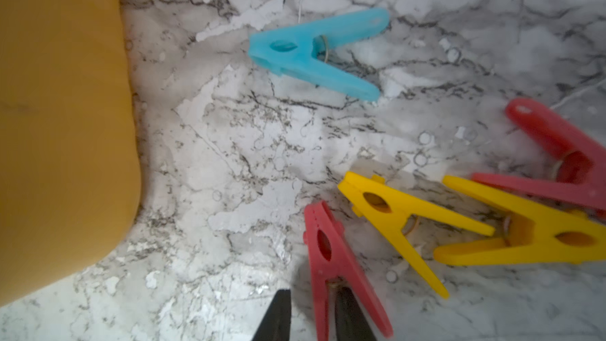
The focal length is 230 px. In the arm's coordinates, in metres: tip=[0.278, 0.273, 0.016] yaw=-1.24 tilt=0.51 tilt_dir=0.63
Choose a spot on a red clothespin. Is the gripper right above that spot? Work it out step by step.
Red clothespin: pixel (333, 262)
Where the gripper would land: (314, 304)
Offset right in the picture ≈ 0.008 m
Offset up in the picture ≈ 0.018 m
Picture right, in the arm's axes = (cos(yaw), sin(yaw)) = (cos(-1.24), sin(-1.24)) = (0.325, -0.946)
Picture up, in the arm's axes = (-sin(yaw), cos(yaw)) = (0.946, 0.325)
Move = offset right · picture right + offset up · picture up = 0.008 · (0.325, -0.946) + 0.018 · (0.946, 0.325) = (0.020, -0.002) m
New position = tip + move = (0.278, 0.273) + (0.020, -0.002) = (0.298, 0.271) m
Length of the move = √(0.020² + (-0.002)²) = 0.02010 m
Lined up (within 0.02 m)? 0.02010 ≥ 0.02, so no
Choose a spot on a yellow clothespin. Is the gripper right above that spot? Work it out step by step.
Yellow clothespin: pixel (387, 206)
Where the gripper would land: (314, 304)
Offset right in the picture ≈ 0.029 m
Offset up in the picture ≈ 0.039 m
Picture right, in the arm's axes = (cos(yaw), sin(yaw)) = (cos(-1.24), sin(-1.24)) = (0.325, -0.946)
Picture up, in the arm's axes = (-sin(yaw), cos(yaw)) = (0.946, 0.325)
Move = offset right · picture right + offset up · picture up = 0.029 · (0.325, -0.946) + 0.039 · (0.946, 0.325) = (0.046, -0.015) m
New position = tip + move = (0.278, 0.273) + (0.046, -0.015) = (0.324, 0.258) m
Length of the move = √(0.046² + (-0.015)²) = 0.048 m
Lined up (within 0.02 m)? 0.048 ≥ 0.02, so no
